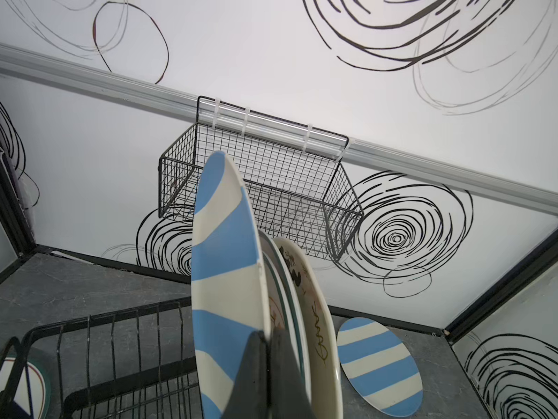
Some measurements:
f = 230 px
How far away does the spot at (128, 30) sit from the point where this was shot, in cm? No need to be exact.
Around 36 centimeters.
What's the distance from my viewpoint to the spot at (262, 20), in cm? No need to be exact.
Around 35 centimeters.
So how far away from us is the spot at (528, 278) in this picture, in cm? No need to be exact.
Around 58 centimeters.
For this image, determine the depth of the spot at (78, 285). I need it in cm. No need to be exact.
Around 51 centimeters.
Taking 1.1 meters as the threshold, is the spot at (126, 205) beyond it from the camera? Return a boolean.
False
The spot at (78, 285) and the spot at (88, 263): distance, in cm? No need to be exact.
Around 8 centimeters.
